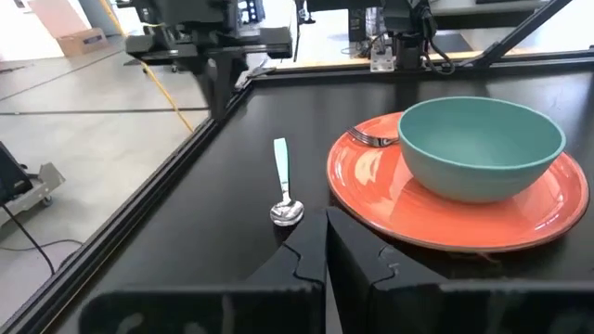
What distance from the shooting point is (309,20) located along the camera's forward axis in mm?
1129

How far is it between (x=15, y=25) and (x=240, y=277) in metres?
6.298

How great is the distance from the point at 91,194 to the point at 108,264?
1.837 meters

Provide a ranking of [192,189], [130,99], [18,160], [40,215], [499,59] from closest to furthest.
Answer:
[192,189], [499,59], [40,215], [18,160], [130,99]

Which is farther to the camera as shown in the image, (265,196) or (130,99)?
(130,99)

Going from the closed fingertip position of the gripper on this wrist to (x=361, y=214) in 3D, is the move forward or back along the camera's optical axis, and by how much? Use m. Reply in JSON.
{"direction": "forward", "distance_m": 0.189}

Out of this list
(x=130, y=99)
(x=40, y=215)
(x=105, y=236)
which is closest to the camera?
(x=105, y=236)

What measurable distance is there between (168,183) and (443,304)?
0.445 metres

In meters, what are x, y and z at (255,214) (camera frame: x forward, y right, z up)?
(0.359, -0.052, -0.054)

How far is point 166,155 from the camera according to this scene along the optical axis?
6.867 feet

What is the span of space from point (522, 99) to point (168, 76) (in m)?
3.819

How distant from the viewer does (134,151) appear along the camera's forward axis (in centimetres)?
219.1

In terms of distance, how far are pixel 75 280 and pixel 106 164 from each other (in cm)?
211.8

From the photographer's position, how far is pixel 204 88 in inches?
13.25

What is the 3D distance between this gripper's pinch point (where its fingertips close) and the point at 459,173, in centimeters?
19.9

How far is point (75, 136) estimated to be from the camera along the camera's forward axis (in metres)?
2.535

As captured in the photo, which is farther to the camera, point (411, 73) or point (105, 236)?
point (411, 73)

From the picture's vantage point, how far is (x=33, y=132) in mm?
2747

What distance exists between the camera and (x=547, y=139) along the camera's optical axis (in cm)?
28.5

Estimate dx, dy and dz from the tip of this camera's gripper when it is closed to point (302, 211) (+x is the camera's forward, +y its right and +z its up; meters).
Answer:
(0.235, -0.007, -0.028)

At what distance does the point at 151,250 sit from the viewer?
0.335 m

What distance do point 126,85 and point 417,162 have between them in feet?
13.155

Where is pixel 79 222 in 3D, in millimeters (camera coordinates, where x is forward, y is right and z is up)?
(1627, -1203, -287)

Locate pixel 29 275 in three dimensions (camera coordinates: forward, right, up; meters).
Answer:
(1.371, -1.244, -0.486)

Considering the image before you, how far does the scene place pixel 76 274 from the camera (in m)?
0.305

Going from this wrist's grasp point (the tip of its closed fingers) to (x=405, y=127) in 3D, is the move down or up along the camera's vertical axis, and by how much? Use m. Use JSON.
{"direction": "up", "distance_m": 0.067}

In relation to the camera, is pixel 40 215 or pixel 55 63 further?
pixel 55 63
